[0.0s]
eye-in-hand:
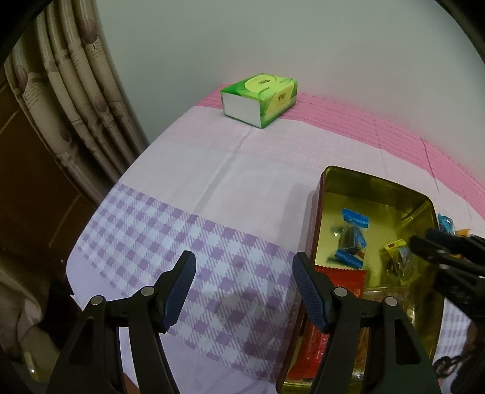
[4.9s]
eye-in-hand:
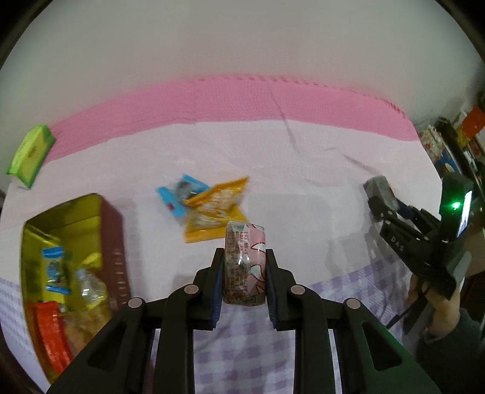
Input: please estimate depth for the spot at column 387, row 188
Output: Roughly 20.7 cm.
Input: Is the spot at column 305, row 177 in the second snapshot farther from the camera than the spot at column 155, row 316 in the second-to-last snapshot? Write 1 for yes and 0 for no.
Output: 1
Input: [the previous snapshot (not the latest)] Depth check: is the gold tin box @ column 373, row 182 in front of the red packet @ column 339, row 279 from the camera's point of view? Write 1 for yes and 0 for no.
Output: 0
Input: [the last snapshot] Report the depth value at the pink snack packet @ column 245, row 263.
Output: Roughly 10.3 cm.
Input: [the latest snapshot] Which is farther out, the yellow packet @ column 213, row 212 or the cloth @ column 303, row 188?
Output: The cloth.
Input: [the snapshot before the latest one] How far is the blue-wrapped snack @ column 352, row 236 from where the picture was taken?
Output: Roughly 18.8 cm.
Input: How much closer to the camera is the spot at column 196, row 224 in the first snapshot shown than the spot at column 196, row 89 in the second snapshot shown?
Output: 8.5 cm.
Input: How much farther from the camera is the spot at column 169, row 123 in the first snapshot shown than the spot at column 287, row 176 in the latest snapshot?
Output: 51.8 cm.
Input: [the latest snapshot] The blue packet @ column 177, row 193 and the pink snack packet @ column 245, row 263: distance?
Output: Roughly 12.6 cm.
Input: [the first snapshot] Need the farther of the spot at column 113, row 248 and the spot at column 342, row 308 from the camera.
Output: The spot at column 113, row 248.
